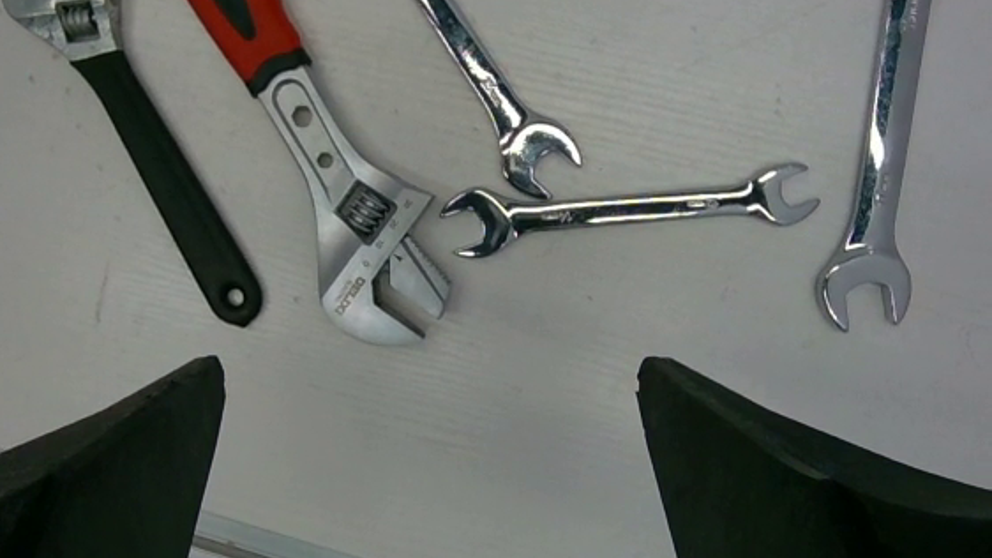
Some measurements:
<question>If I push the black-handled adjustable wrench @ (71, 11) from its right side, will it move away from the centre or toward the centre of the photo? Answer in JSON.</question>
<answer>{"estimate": "away from the centre"}</answer>
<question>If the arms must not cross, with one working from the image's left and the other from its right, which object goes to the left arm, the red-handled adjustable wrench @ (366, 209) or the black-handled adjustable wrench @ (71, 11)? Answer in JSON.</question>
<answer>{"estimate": "the black-handled adjustable wrench"}</answer>
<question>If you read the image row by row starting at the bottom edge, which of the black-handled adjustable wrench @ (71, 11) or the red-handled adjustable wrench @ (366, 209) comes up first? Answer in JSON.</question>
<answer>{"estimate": "the red-handled adjustable wrench"}</answer>
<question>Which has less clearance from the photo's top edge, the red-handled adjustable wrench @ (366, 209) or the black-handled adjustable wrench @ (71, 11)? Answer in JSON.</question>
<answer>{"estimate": "the black-handled adjustable wrench"}</answer>
